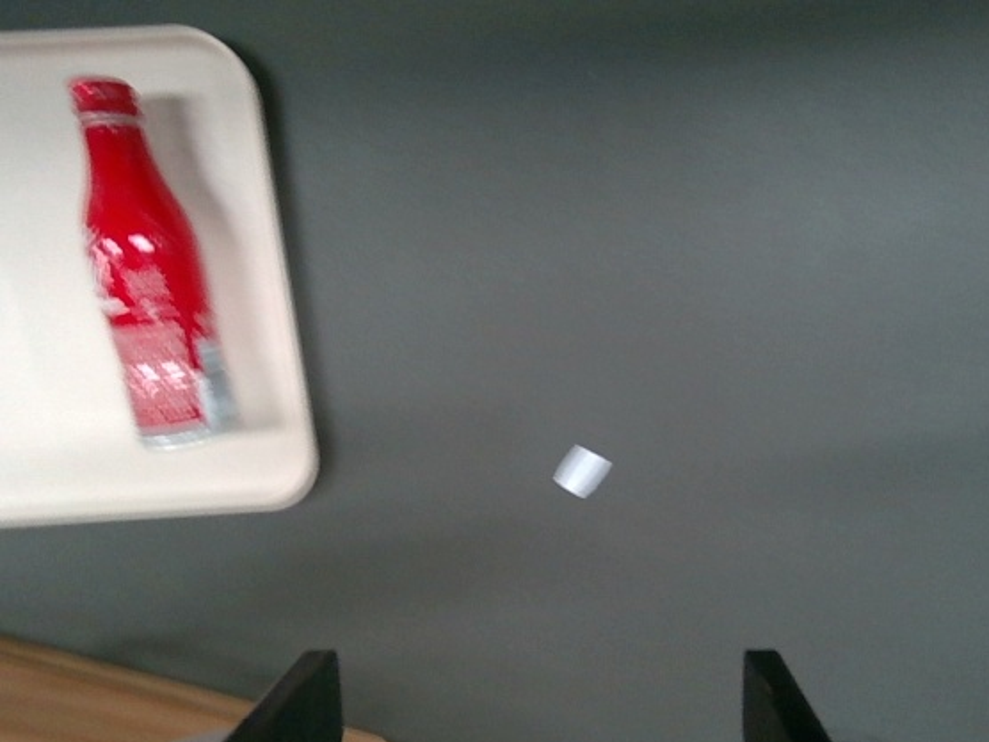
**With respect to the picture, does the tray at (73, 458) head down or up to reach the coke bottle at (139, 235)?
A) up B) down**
A

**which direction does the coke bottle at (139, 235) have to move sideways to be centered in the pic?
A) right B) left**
A

